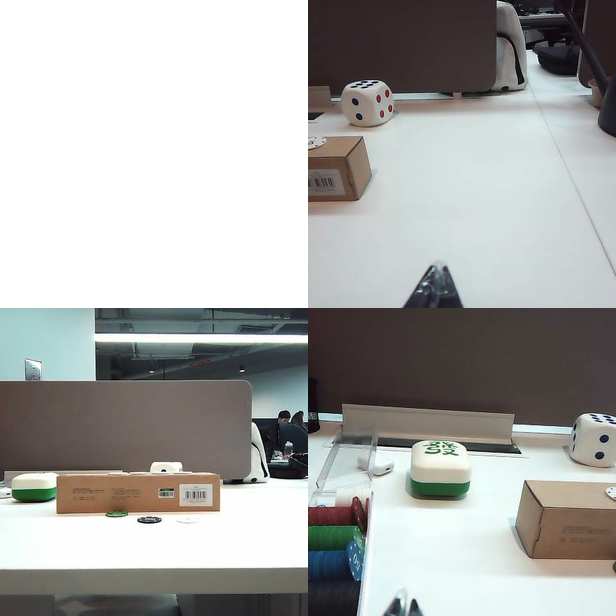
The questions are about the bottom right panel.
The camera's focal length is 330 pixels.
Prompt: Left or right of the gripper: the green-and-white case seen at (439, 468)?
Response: That's right.

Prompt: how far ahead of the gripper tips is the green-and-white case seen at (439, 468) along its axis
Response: Roughly 13.1in.

